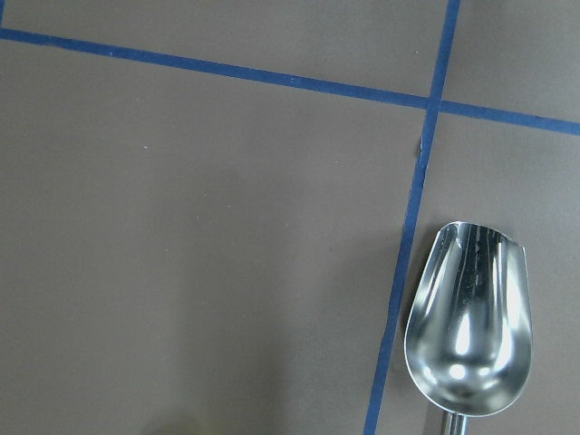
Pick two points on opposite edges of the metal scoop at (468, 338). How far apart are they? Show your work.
True span ≈ 15.0 cm
Edge pixels: (468, 223), (468, 416)
Span in pixels = 416 - 223 = 193 px
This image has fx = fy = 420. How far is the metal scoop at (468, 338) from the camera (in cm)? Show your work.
Depth = focal length · true span / span in pixels = 420 · 15.0 / 193 = 32.6 cm
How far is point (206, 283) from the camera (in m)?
0.371
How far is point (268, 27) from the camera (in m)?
0.363
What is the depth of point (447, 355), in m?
0.338
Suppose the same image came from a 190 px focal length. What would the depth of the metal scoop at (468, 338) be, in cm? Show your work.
Depth = focal length · true span / span in pixels = 190 · 15.0 / 193 = 14.8 cm
